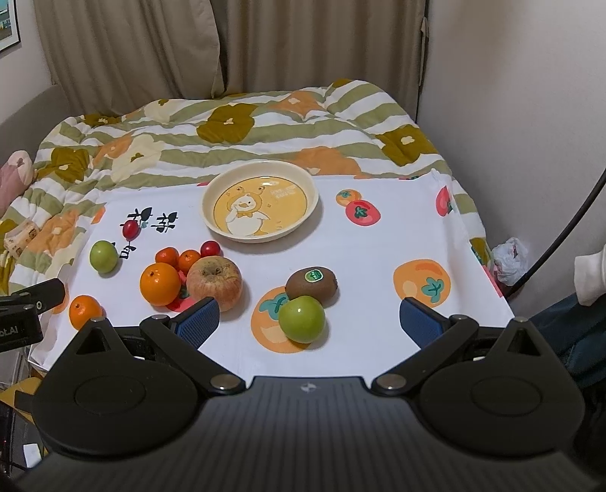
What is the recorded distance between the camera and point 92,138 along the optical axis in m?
1.05

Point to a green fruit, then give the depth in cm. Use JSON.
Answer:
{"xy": [302, 319], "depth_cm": 30.0}

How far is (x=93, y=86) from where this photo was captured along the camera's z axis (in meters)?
1.15

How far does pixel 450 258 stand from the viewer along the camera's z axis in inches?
15.36

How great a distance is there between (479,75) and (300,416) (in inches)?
46.67

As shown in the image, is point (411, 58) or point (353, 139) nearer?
point (353, 139)

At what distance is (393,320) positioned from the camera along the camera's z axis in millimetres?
340

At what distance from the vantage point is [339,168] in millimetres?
839

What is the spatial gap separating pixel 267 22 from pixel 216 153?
0.75 m

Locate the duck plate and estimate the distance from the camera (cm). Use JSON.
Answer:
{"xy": [260, 206], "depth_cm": 48.1}

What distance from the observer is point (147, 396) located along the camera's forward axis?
0.151 feet

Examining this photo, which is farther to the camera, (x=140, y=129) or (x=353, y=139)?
(x=140, y=129)

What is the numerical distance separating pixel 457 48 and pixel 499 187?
0.63m

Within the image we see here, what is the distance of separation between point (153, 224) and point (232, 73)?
108.4cm

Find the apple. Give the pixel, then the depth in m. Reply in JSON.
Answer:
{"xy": [214, 282], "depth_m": 0.315}

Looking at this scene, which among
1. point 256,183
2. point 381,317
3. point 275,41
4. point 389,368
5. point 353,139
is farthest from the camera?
point 275,41

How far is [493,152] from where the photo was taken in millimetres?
833

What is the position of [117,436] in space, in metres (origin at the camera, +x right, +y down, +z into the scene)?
(-0.035, 0.038, 0.033)

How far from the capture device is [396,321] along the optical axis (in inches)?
13.34

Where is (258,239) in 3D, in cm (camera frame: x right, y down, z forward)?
(-6.7, 1.0, 39.5)

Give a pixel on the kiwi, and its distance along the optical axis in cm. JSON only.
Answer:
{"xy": [311, 284], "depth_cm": 33.9}

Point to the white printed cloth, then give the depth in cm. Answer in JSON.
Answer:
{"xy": [379, 250], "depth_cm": 41.9}
